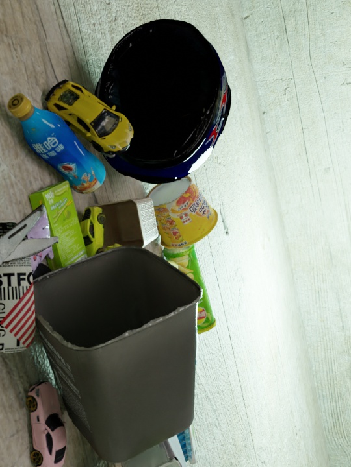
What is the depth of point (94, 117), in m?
0.92
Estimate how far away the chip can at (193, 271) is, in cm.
135.3
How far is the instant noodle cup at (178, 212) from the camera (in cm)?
128.0
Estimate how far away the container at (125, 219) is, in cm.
107.1
